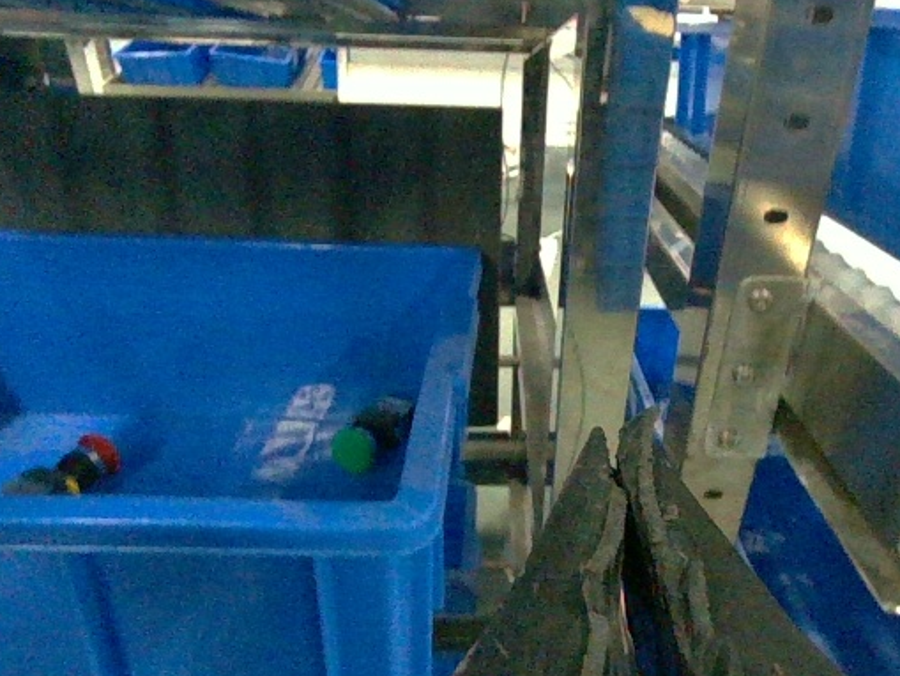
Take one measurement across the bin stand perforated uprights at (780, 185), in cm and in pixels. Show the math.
Physical size ≈ 5.9 cm
Opposite edges: (709, 169), (827, 196)
Size in pixels = √((827 - 709)² + (196 - 169)²) = 121 px
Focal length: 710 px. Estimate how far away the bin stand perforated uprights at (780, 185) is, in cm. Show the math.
Depth = focal length · physical size / size in pixels = 710 · 5.9 / 121 = 34.6 cm
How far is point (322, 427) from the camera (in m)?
0.587
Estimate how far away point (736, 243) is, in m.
0.364
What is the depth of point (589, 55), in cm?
29.5
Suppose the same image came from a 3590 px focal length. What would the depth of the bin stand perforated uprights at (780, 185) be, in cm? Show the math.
Depth = focal length · physical size / size in pixels = 3590 · 5.9 / 121 = 175.0 cm
